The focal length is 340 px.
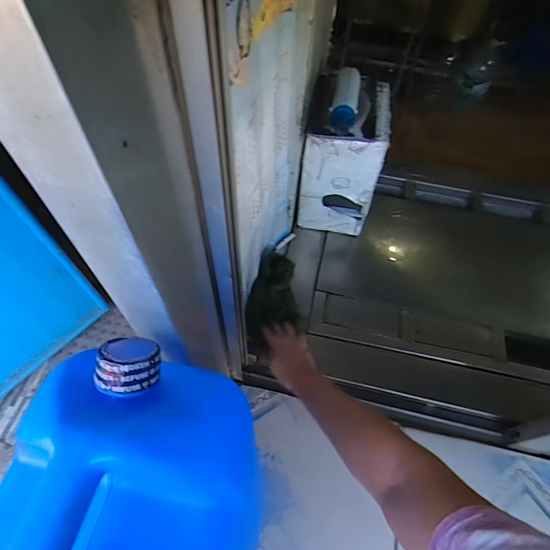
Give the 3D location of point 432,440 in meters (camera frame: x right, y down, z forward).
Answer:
(0.269, 0.282, 0.582)

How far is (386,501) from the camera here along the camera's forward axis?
33.6 cm

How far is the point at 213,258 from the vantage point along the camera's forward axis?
33.0cm

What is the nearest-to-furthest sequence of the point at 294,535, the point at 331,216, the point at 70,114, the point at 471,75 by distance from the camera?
the point at 70,114
the point at 294,535
the point at 331,216
the point at 471,75

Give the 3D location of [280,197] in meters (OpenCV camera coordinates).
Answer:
(0.012, -0.162, 0.717)

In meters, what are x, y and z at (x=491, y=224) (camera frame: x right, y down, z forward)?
(0.601, -0.139, 0.948)

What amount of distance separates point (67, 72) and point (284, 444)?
57.6cm

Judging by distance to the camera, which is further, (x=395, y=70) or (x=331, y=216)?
(x=395, y=70)

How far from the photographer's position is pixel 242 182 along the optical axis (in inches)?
16.77

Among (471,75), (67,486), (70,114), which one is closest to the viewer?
(70,114)

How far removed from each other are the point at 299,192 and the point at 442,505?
615 mm

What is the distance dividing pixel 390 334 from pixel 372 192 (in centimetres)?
29.7

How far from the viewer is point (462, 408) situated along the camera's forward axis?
62.0 cm

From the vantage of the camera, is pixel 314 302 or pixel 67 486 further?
pixel 314 302

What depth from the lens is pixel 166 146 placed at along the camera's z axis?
230 mm

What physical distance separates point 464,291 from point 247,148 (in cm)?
57.2

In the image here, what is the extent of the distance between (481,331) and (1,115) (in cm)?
78.5

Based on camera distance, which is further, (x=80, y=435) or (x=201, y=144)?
(x=201, y=144)

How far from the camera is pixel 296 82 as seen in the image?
0.535 m

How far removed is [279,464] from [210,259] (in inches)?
15.48

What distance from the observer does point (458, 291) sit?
2.412 ft

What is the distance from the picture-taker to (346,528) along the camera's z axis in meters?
0.508

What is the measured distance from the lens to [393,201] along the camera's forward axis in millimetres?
959
